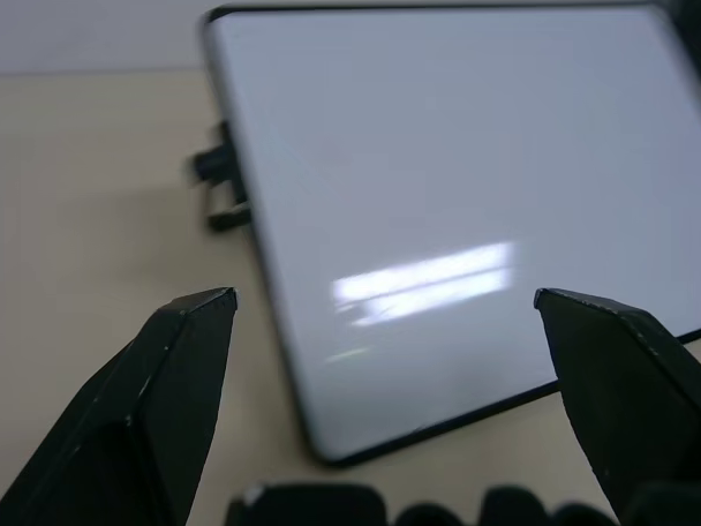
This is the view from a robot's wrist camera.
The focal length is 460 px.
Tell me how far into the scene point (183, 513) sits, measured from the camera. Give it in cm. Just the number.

7.1

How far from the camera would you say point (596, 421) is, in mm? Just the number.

80

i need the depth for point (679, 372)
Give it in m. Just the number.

0.065

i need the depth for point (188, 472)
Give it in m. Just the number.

0.073

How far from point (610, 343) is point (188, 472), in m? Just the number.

0.073

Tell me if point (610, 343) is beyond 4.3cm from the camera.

yes

